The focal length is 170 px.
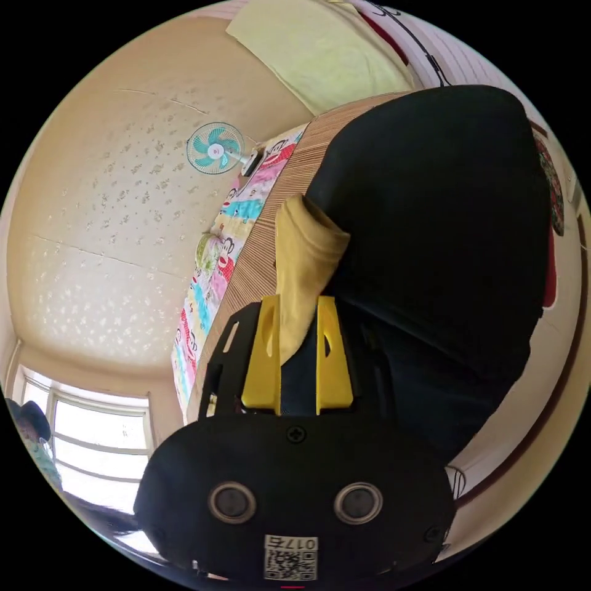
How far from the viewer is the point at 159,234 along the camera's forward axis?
0.922 meters

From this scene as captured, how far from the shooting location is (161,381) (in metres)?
1.567

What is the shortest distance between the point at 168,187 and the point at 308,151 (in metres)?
0.943

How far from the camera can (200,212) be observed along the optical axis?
3.288ft

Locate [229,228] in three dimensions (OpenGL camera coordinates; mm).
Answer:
(-338, 390, -823)

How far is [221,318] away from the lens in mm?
687

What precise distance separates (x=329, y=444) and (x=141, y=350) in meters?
1.971

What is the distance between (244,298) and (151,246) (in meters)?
0.996

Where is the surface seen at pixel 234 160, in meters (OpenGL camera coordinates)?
(-0.340, 0.810, -0.761)

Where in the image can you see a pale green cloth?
(320, 49)

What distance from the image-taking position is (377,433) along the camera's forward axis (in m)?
0.043

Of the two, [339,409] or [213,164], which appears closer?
[339,409]

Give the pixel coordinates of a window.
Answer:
[92,443]

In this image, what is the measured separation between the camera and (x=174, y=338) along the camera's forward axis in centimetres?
142.2

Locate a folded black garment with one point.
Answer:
(431,215)

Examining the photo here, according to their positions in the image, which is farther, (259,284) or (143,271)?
(143,271)

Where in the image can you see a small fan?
(215, 148)

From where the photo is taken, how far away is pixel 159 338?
4.316 feet

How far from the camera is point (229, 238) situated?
0.787 m

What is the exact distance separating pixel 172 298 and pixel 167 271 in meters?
0.235

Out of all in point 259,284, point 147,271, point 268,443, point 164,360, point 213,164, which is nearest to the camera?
point 268,443
